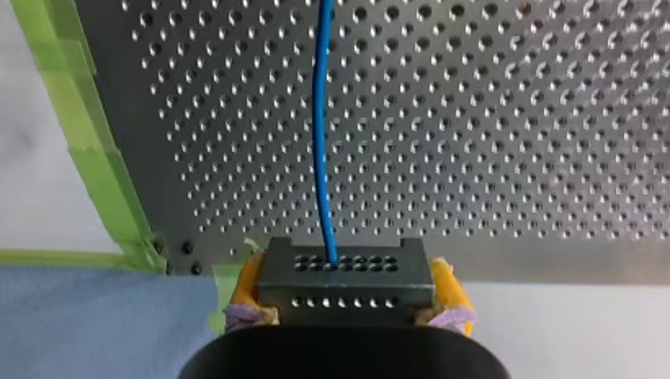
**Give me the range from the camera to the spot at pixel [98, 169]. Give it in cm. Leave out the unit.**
41.7

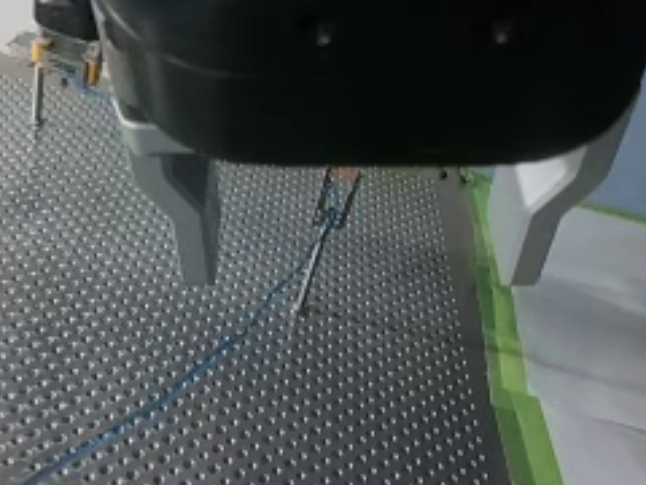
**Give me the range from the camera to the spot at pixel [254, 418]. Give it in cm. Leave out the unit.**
69.2

